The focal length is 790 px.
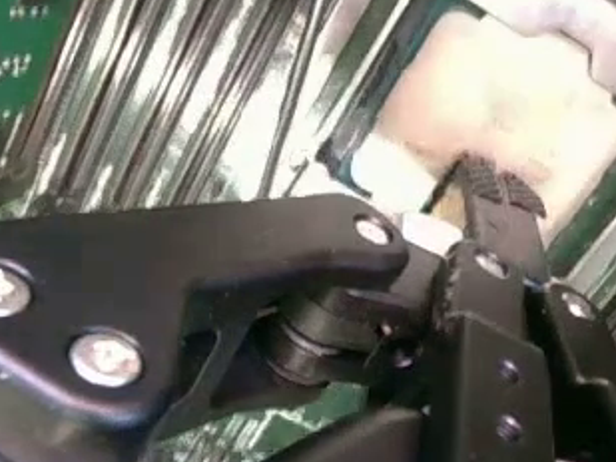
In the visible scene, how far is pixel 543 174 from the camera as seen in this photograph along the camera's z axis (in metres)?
0.148

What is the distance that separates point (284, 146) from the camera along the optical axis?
0.517 ft

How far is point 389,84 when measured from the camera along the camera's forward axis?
0.146 metres

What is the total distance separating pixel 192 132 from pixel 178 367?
90 millimetres

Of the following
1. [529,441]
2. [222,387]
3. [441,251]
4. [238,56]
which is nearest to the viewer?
[529,441]

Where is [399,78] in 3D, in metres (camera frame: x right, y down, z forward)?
(0.017, -0.028, 0.145)

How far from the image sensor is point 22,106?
0.499 ft

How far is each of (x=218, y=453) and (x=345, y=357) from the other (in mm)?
101

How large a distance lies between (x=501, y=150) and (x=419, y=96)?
0.019 meters

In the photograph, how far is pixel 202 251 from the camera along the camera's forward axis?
0.303 ft

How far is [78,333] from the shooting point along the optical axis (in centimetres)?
7.3

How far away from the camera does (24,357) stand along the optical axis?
0.068 m

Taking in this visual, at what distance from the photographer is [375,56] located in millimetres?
146

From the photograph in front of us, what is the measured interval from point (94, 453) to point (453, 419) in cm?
3.4

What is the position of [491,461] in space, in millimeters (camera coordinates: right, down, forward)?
(18, 22, 74)

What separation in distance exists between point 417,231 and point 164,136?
57mm

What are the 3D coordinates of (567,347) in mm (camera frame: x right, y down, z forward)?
(37, 17, 109)

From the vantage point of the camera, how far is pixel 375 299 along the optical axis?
109 millimetres

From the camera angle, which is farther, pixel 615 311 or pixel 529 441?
pixel 615 311

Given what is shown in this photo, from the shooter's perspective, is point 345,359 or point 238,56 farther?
point 238,56

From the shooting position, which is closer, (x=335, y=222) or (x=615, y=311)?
(x=335, y=222)

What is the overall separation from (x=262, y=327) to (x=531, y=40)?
0.071 m

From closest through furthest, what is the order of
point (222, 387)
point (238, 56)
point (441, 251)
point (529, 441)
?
point (529, 441) → point (222, 387) → point (441, 251) → point (238, 56)
